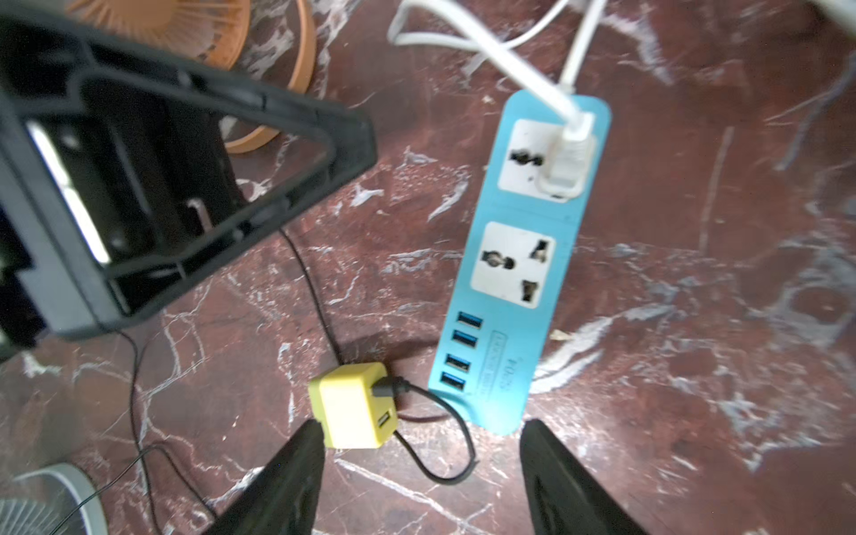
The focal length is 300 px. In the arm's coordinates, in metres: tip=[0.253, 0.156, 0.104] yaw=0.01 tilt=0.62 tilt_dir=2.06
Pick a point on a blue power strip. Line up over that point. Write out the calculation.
Blue power strip: at (495, 331)
Where the gripper would land: (461, 379)
Offset right in the picture ≈ 0.017 m
Offset up in the picture ≈ 0.024 m
Picture right, in the arm's axes = (cos(yaw), sin(yaw)) = (cos(0.01), sin(0.01)) = (1.000, 0.010)
Picture up, in the arm's axes = (-sin(yaw), cos(yaw)) = (-0.010, 1.000)
Move = offset right * picture right + offset up * picture up = 0.017 * (1.000, 0.010) + 0.024 * (-0.010, 1.000) = (0.017, 0.024) m
Goal = tip + move = (0.253, 0.156) + (0.017, 0.024) = (0.270, 0.180) m
Distance to move = sqrt(0.017^2 + 0.024^2) = 0.029 m
Lined up before moving (within 0.02 m)? 0.029 >= 0.02, so no
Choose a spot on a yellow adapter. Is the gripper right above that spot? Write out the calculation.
Yellow adapter: at (358, 418)
Where the gripper would land: (461, 379)
Offset right in the picture ≈ -0.060 m
Offset up in the picture ≈ -0.026 m
Picture right, in the arm's axes = (cos(yaw), sin(yaw)) = (cos(0.01), sin(0.01)) = (1.000, 0.010)
Picture up, in the arm's axes = (-sin(yaw), cos(yaw)) = (-0.010, 1.000)
Move = offset right * picture right + offset up * picture up = -0.060 * (1.000, 0.010) + (-0.026) * (-0.010, 1.000) = (-0.060, -0.027) m
Goal = tip + move = (0.253, 0.156) + (-0.060, -0.027) = (0.193, 0.129) m
Distance to move = sqrt((-0.060)^2 + (-0.027)^2) = 0.066 m
Lined up (within 0.02 m)? 0.066 >= 0.02, so no
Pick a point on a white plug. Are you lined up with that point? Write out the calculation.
White plug: at (563, 177)
Where the gripper would land: (461, 379)
Offset right in the picture ≈ 0.049 m
Offset up in the picture ≈ 0.091 m
Picture right, in the arm's axes = (cos(yaw), sin(yaw)) = (cos(0.01), sin(0.01)) = (1.000, 0.010)
Picture up, in the arm's axes = (-sin(yaw), cos(yaw)) = (-0.010, 1.000)
Move = offset right * picture right + offset up * picture up = 0.049 * (1.000, 0.010) + 0.091 * (-0.010, 1.000) = (0.048, 0.091) m
Goal = tip + move = (0.253, 0.156) + (0.048, 0.091) = (0.301, 0.247) m
Distance to move = sqrt(0.048^2 + 0.091^2) = 0.103 m
Lined up (within 0.02 m)? 0.103 >= 0.02, so no
